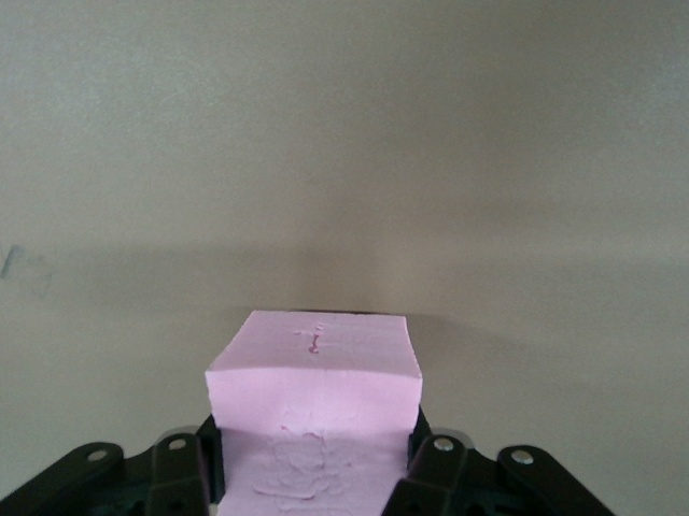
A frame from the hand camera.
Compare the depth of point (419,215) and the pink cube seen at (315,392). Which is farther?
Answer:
point (419,215)
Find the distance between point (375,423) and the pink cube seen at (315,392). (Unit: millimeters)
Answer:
20
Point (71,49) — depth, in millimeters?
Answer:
181
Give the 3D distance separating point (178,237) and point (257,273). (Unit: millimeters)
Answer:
41
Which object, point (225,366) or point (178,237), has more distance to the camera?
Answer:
point (178,237)
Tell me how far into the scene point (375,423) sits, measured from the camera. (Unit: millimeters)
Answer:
122
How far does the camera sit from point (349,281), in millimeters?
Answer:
190
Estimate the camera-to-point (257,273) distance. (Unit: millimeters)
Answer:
193
